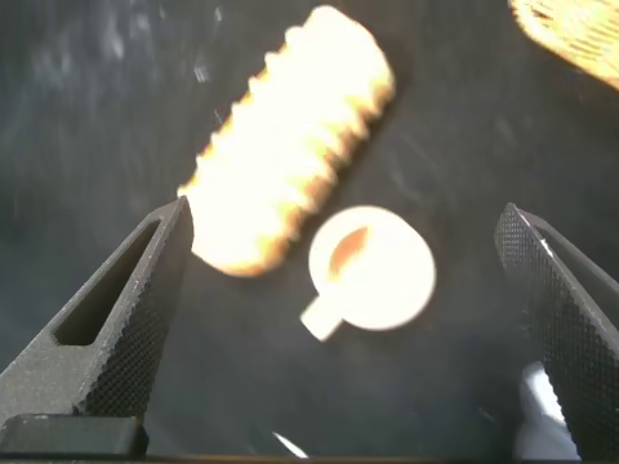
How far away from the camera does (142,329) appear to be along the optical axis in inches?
3.64

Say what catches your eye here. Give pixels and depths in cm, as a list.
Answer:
- small cup [370,270]: 22.6 cm

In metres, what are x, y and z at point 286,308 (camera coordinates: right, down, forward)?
(-0.013, 0.046, 0.250)

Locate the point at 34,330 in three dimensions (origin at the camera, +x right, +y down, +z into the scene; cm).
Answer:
(-18.4, 6.6, 27.8)

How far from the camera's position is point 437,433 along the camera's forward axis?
0.238 metres

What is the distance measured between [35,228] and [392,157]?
9.22 inches

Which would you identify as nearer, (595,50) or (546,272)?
(546,272)

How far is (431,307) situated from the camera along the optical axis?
0.236 m

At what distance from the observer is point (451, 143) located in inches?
9.10

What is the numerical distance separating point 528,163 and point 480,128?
0.032 metres

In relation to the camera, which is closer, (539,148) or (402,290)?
(402,290)

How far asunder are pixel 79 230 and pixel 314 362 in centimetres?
17.2

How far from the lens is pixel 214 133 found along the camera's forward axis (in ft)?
0.831

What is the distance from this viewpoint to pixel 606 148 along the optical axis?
0.715 feet

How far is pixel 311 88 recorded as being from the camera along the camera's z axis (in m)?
0.212

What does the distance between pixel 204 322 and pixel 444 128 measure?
0.597 ft

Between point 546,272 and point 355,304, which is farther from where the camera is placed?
point 355,304

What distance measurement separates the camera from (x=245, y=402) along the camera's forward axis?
0.256 metres
